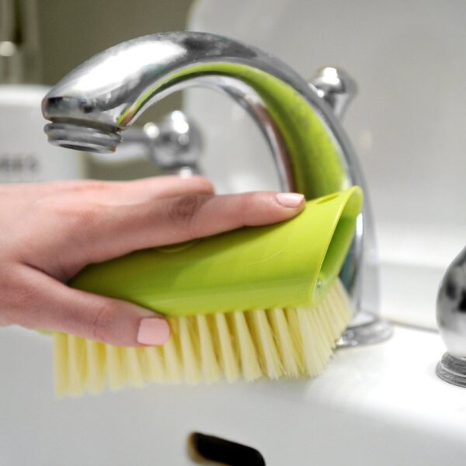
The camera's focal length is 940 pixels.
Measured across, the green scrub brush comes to 62 millimetres.
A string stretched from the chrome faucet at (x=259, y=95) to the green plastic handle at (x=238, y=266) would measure 88 millimetres.
